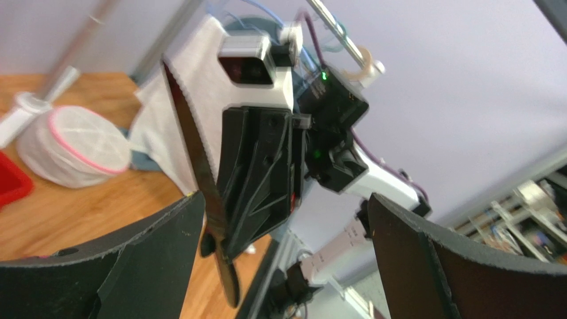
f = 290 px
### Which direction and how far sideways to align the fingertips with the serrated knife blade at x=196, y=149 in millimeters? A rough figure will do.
50 millimetres left

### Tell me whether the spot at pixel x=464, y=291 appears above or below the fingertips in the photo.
below

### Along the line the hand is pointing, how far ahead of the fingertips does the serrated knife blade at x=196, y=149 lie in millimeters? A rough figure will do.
approximately 26 millimetres

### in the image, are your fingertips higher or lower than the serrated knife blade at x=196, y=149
lower

